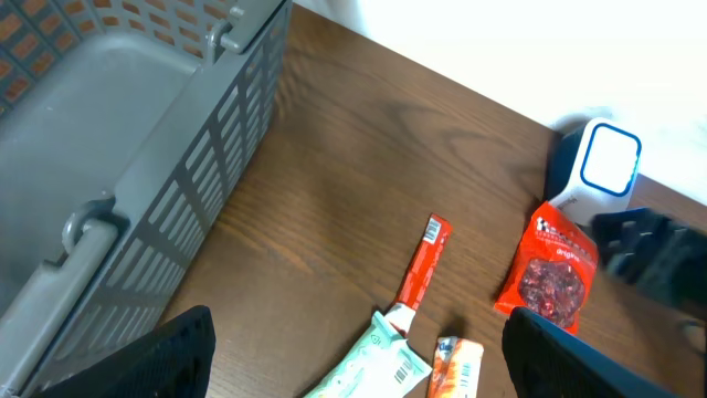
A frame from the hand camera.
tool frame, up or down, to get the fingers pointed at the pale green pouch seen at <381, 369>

down

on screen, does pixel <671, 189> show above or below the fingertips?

above

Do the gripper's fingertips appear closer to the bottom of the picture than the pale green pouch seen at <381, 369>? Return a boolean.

false

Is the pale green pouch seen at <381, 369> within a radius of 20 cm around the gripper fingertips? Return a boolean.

false

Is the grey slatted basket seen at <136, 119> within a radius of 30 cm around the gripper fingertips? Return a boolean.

false

